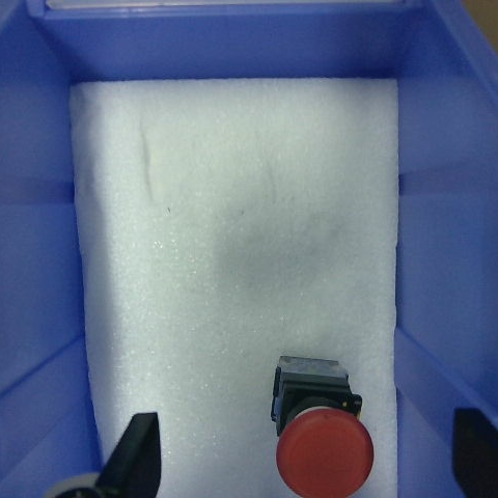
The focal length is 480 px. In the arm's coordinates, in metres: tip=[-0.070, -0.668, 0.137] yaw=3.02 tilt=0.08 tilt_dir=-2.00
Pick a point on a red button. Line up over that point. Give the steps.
Red button: at (326, 446)
Spot straight below the gripper: (287, 360)
Offset right in the picture ≈ 0.011 m
Offset up in the picture ≈ -0.019 m
Picture right, in the arm's axes = (cos(yaw), sin(yaw)) = (cos(3.02), sin(3.02)) = (-0.993, 0.121)
Picture up, in the arm's axes = (-sin(yaw), cos(yaw)) = (-0.121, -0.993)
Move = offset right × picture right + offset up × picture up = 0.011 × (-0.993, 0.121) + (-0.019) × (-0.121, -0.993) = (-0.009, 0.020) m
New position = tip + move = (-0.070, -0.668) + (-0.009, 0.020) = (-0.079, -0.648) m
Length of the move = √((-0.009)² + 0.020²) = 0.022 m
Lined up to begin with (within 0.02 m)? 0.022 ≥ 0.02, so no
